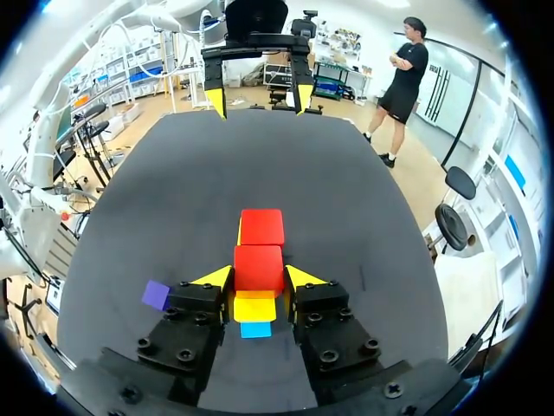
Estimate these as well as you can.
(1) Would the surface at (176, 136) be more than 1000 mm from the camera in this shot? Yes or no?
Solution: No
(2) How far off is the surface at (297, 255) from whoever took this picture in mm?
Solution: Approx. 241 mm
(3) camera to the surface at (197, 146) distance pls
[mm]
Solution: Approx. 394 mm
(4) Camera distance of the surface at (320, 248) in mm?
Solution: Approx. 249 mm
